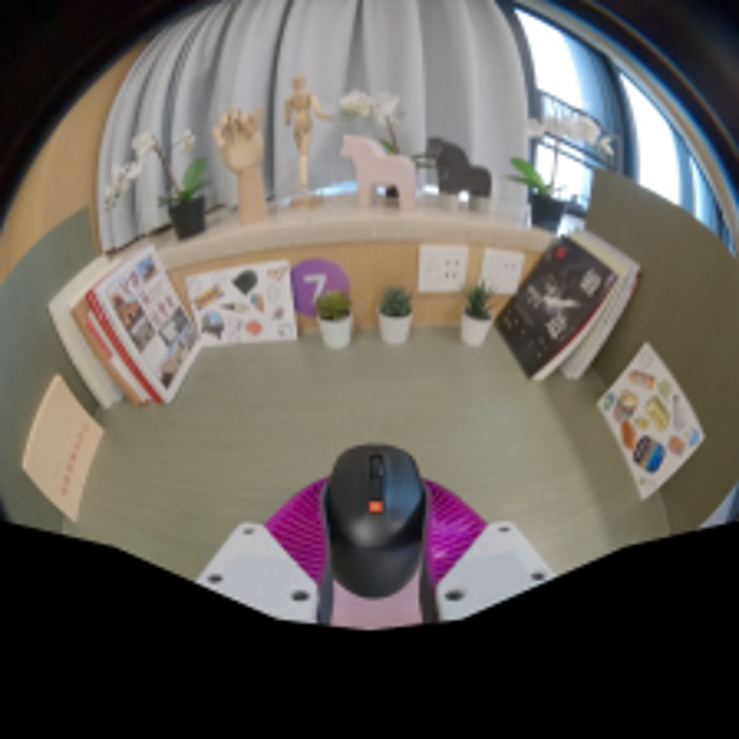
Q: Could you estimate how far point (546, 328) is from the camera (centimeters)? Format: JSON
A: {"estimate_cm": 42.9}
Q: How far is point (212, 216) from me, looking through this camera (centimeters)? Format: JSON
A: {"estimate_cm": 60.5}
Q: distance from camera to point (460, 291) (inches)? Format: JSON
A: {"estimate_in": 20.2}
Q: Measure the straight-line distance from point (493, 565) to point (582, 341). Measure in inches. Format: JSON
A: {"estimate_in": 18.9}
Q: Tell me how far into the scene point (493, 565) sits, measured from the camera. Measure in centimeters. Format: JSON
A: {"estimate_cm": 7.0}
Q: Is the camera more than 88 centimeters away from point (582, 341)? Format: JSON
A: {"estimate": false}
